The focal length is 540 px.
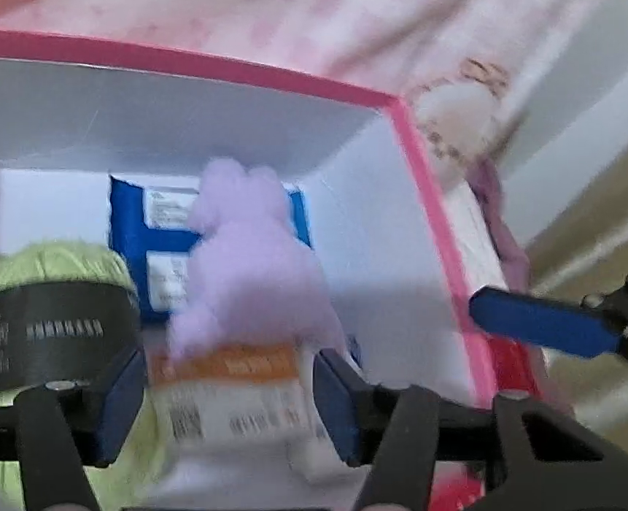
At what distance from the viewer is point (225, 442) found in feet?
0.816

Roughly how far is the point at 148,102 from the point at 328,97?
0.096m

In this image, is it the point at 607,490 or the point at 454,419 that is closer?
the point at 607,490

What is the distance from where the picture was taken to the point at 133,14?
237 millimetres

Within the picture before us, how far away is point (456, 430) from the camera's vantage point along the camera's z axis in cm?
9.3

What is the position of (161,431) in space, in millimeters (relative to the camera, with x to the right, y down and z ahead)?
(-62, 74, 213)

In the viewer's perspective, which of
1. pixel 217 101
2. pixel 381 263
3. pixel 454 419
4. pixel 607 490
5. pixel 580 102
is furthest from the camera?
pixel 580 102

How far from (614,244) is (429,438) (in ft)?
2.294

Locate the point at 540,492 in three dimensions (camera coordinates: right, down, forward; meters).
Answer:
(0.034, 0.033, 0.069)

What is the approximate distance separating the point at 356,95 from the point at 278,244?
0.301 ft

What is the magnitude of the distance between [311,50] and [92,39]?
134 millimetres

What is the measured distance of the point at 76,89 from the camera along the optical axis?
21.6cm

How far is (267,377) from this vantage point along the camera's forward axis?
0.903 feet

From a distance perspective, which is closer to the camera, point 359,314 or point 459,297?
point 459,297

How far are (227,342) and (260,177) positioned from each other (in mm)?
96

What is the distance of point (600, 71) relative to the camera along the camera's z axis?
2.522 feet

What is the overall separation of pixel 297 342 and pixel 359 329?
0.169 ft

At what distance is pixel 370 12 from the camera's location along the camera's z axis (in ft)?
0.935

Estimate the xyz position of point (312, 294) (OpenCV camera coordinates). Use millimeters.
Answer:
(-1, 21, 287)

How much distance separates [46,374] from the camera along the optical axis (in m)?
0.176

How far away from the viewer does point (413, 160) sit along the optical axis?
29.7cm

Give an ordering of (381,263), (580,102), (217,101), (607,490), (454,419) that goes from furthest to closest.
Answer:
1. (580,102)
2. (381,263)
3. (217,101)
4. (454,419)
5. (607,490)
